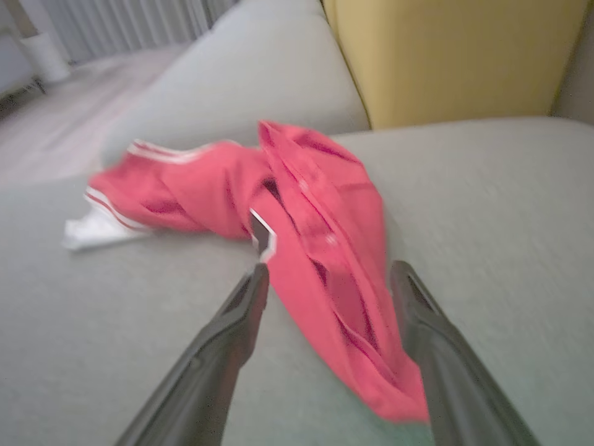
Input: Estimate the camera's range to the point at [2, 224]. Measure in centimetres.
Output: 39.8 cm
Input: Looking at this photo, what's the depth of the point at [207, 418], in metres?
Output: 0.064 m
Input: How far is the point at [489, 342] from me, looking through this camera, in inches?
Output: 7.0 in
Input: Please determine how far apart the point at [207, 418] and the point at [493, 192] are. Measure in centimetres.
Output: 30.5 cm
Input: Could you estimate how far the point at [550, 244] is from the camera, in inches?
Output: 8.7 in
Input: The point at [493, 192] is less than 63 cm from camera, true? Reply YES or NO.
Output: YES
